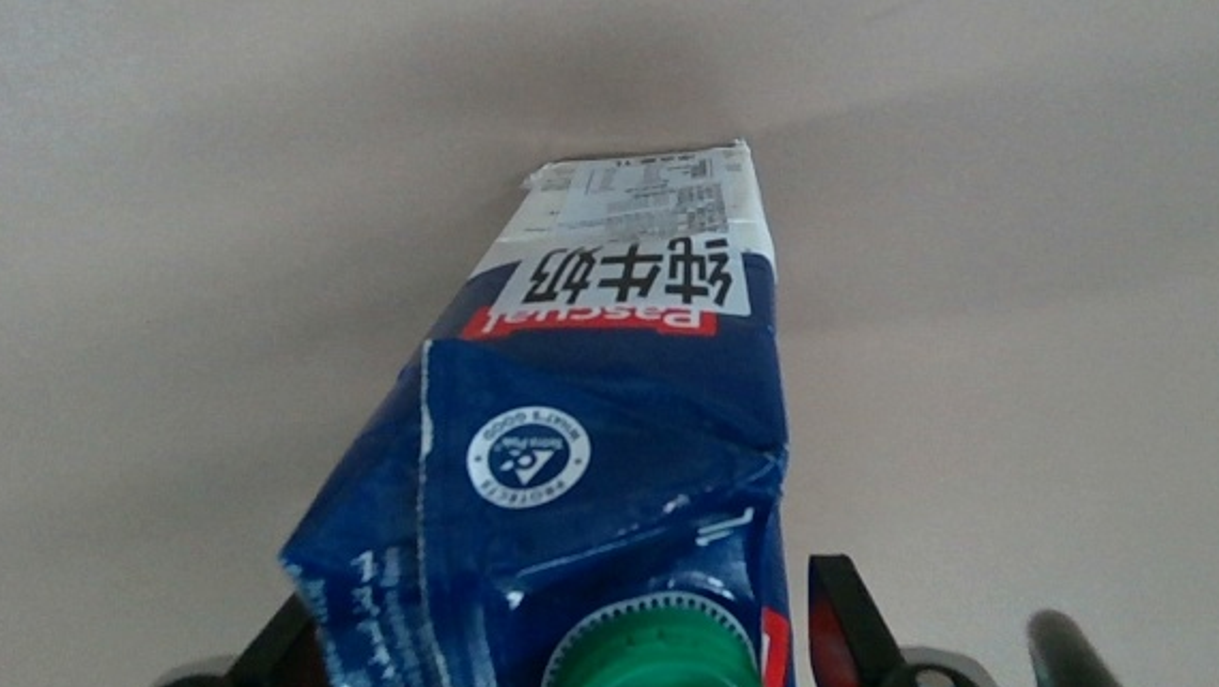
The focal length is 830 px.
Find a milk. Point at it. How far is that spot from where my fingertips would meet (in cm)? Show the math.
Where the fingertips would meet: pixel (585, 576), depth ≈ 16.4 cm
Milk: pixel (593, 403), depth ≈ 12.9 cm
Ahead = object depth − fingertip depth = 12.9 − 16.4 = -3.5 cm
Right of the fingertips ≈ 0.4 cm
Down from the fingertips ≈ -4.0 cm
Total distance = √(ahead² + right² + down²) = √((-3.5)² + 0.4² + (-4.0)²) = 5.3 cm
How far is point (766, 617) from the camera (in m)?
0.122
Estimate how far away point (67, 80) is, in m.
0.283
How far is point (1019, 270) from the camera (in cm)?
30.2
